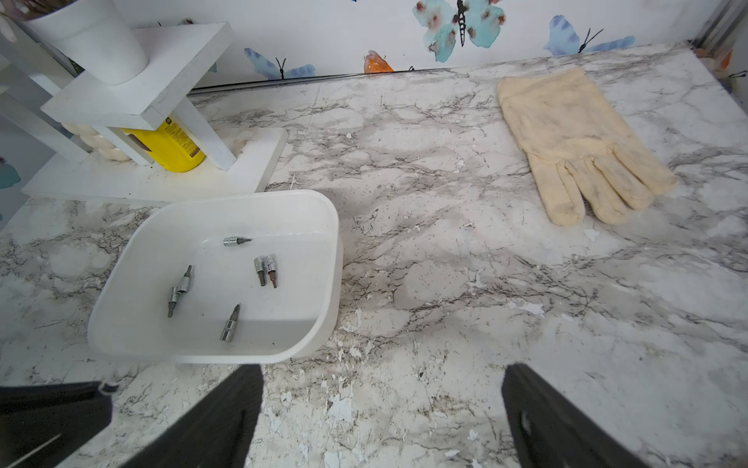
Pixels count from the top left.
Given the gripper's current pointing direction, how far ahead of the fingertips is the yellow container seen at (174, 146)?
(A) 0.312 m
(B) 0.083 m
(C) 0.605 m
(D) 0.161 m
(A) 0.312 m
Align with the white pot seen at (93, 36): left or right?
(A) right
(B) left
(B) left
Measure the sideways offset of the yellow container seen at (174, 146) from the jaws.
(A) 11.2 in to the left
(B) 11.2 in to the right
(A) 11.2 in to the left
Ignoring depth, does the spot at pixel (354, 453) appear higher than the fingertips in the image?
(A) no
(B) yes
(A) no
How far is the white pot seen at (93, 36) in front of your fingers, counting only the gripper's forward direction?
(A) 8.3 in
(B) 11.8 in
(A) 8.3 in
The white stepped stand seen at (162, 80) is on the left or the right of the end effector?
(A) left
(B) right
(A) left
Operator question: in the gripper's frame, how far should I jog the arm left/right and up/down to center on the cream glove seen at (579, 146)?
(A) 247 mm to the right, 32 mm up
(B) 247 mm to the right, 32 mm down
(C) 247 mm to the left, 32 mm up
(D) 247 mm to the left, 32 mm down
(A) 247 mm to the right, 32 mm up
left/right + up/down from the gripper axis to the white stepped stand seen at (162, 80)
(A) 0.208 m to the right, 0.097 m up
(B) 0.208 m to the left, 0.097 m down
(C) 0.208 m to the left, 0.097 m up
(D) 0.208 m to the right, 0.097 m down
(C) 0.208 m to the left, 0.097 m up
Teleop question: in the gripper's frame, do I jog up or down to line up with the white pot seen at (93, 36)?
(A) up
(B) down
(A) up
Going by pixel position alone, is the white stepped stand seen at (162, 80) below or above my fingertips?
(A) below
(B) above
(B) above
